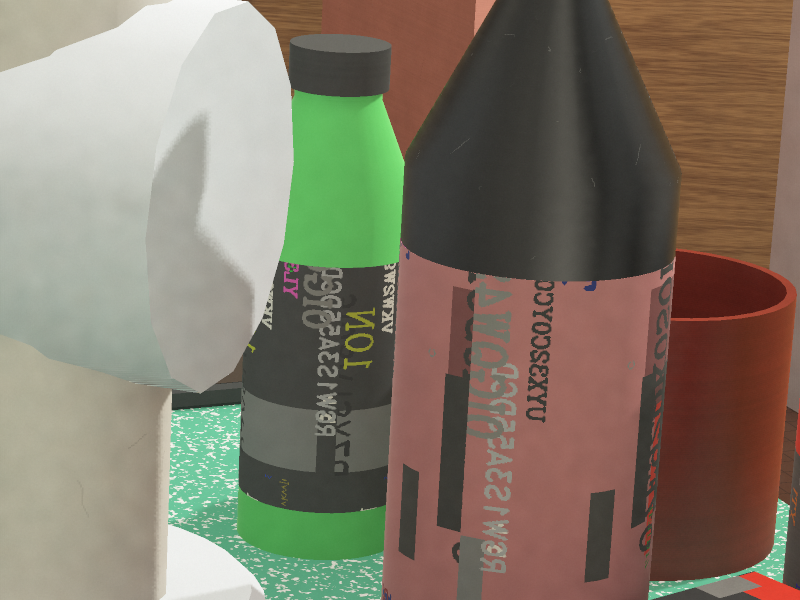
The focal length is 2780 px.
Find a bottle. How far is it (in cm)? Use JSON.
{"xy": [327, 318], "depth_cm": 81.5}
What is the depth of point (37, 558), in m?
0.673
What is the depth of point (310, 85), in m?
0.809
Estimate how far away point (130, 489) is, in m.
0.682
